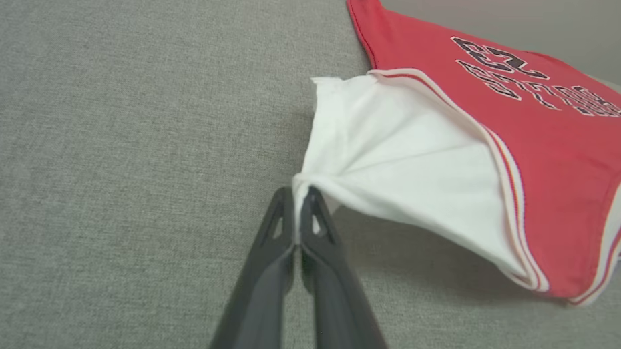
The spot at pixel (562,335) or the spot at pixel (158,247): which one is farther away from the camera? the spot at pixel (562,335)
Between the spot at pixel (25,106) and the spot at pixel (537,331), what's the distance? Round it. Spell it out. twelve inches
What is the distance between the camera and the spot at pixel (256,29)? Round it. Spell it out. ten inches
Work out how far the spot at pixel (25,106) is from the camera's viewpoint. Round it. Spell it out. six inches
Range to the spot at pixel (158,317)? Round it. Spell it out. five inches
